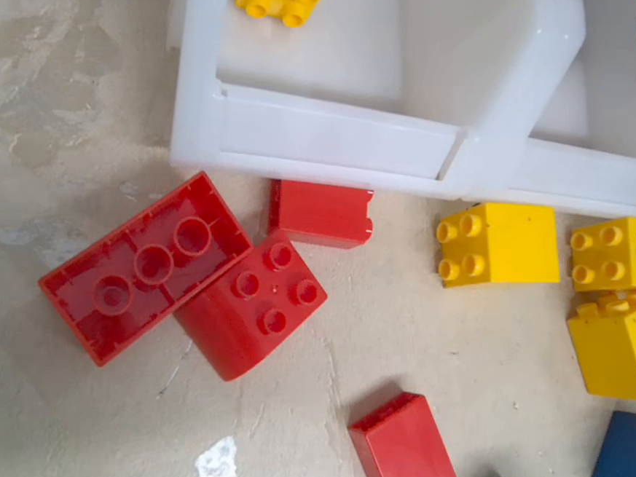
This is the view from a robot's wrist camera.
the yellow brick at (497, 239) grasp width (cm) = 3.1
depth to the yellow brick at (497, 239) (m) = 0.204
